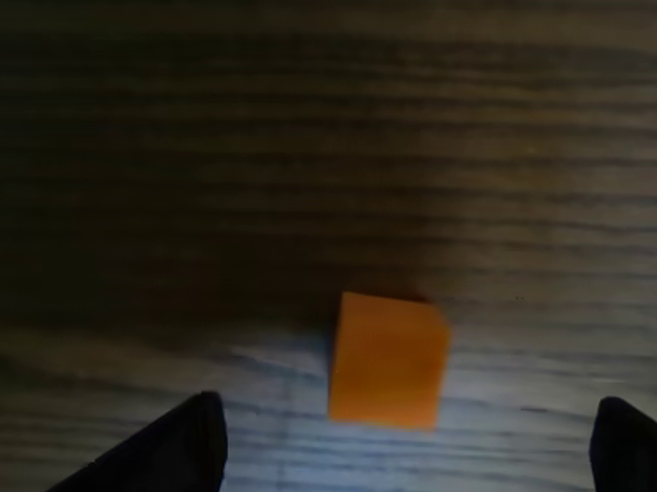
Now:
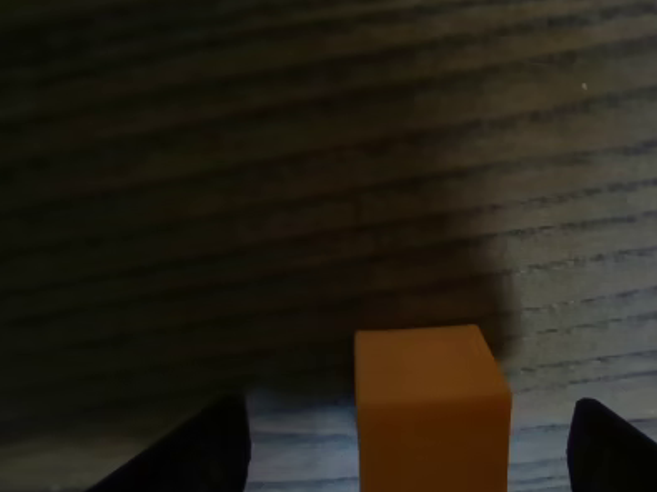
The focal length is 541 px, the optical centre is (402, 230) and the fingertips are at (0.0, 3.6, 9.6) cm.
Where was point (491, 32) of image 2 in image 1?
[474, 101]
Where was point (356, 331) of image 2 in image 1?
[342, 292]
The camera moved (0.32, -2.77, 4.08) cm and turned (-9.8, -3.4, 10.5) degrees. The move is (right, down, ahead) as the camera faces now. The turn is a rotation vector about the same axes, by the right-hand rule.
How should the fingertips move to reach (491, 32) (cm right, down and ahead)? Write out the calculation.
Same point in image 1: (474, 101)
Lens distortion: small
Corrected for the turn = (474, 101) rotated by (9.8, 3.4, -10.5) degrees = (477, -18)
Disparity in y = -18 - 32 = -50 px
Pixels from centre = -18 - 230 = -248 px
Depth = (focal length * move down - pixels from centre * move ahead) / disparity = (541 * (-2.77) - (-248) * 4.08) / (-50) = (-1498.57 - (-1011.84)) / (-50) = -486.73 / (-50) = 9.7 cm
Right of the camera = (x - centre x) * depth / focal length = (491 - 402) * 9.7 / 541 = 1.6 cm
Down from the camera = (y - centre y) * depth / focal length = (32 - 230) * 9.7 / 541 = -3.6 cm
Offset = (right, down, depth) - fingertips = (1.6, -3.6, 9.7) - (0.0, 3.6, 9.6) = (1.6, -7.2, 0.1) cm
Would the fingertips close on that exact spot? no
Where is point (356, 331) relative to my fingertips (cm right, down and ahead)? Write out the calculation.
Same point in image 1: (342, 292)
Lens distortion: small
Corrected for the turn = (342, 292) rotated by (9.8, 3.4, -10.5) degrees = (378, 206)
Disparity in y = 206 - 331 = -125 px
Pixels from centre = 206 - 230 = -24 px
Depth = (focal length * move down - pixels from centre * move ahead) / disparity = (541 * (-2.77) - (-24) * 4.08) / (-125) = (-1498.57 - (-97.92)) / (-125) = -1400.65 / (-125) = 11.2 cm
Right of the camera = (x - centre x) * depth / focal length = (356 - 402) * 11.2 / 541 = -1.0 cm
Down from the camera = (y - centre y) * depth / focal length = (331 - 230) * 11.2 / 541 = 2.1 cm
Offset = (right, down, depth) - fingertips = (-1.0, 2.1, 11.2) - (0.0, 3.6, 9.6) = (-1.0, -1.5, 1.6) cm
Would the fingertips close on that exact spot? no
